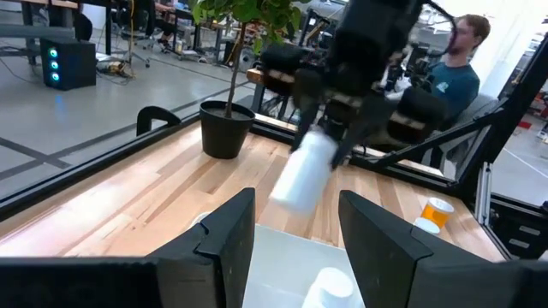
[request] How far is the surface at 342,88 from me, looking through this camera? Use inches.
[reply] It's about 11.0 in away.
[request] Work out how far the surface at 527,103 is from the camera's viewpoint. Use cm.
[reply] Roughly 58.4 cm.
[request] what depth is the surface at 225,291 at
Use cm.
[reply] Roughly 7.0 cm from the viewpoint.
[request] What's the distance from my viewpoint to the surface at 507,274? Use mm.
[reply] The depth is 37 mm.
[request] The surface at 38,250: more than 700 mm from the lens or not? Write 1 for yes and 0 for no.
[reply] 0
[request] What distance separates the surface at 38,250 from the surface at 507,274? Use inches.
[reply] roughly 16.3 in
